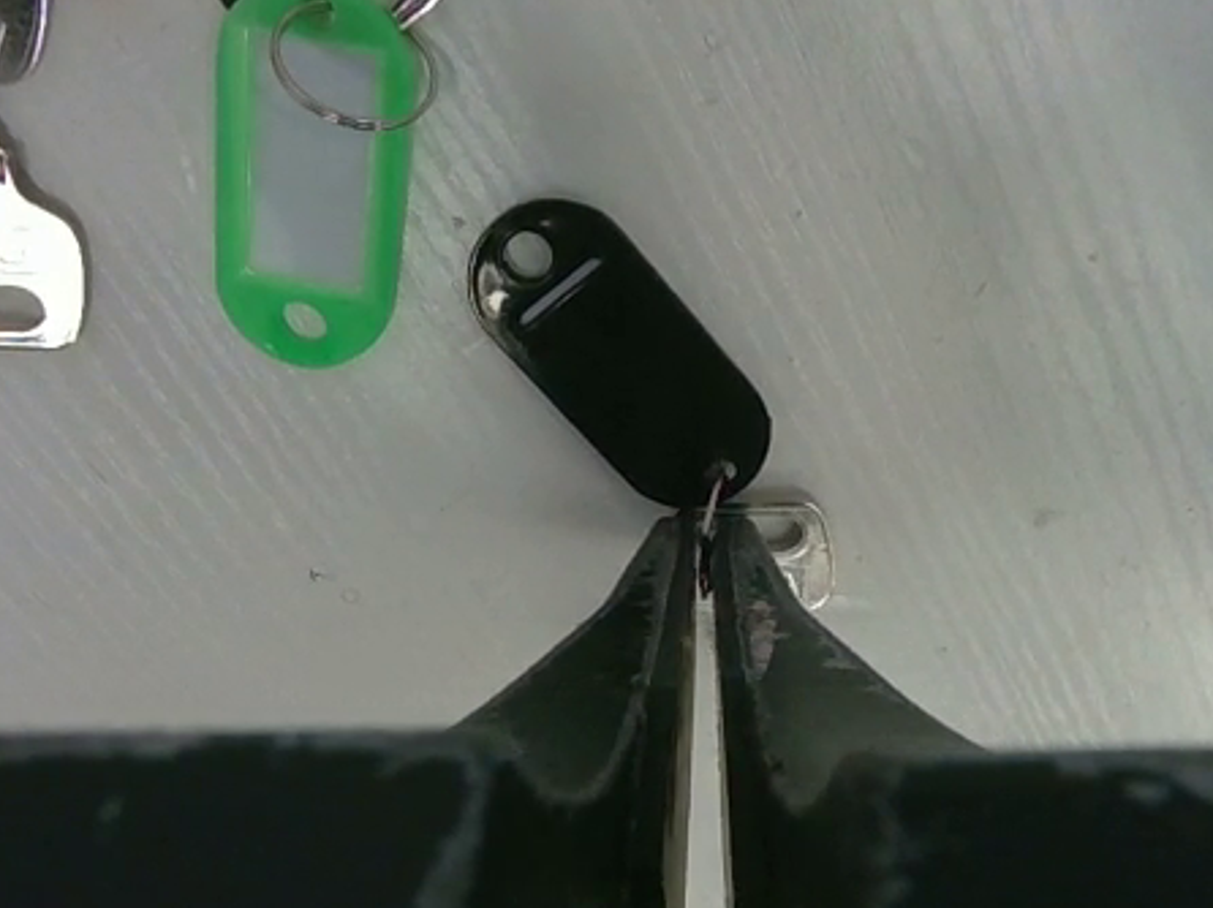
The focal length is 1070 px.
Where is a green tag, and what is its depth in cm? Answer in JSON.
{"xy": [305, 319], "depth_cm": 13.6}
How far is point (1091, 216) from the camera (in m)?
0.136
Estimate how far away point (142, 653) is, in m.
0.158
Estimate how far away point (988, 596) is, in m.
0.160
